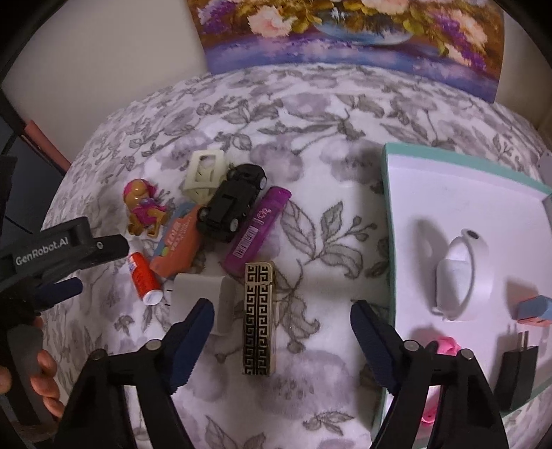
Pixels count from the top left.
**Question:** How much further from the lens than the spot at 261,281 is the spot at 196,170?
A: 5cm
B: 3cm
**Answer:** A: 5cm

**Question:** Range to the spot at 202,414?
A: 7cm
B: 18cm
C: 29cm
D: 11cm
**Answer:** D: 11cm

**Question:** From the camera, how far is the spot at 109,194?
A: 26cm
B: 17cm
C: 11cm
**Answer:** A: 26cm

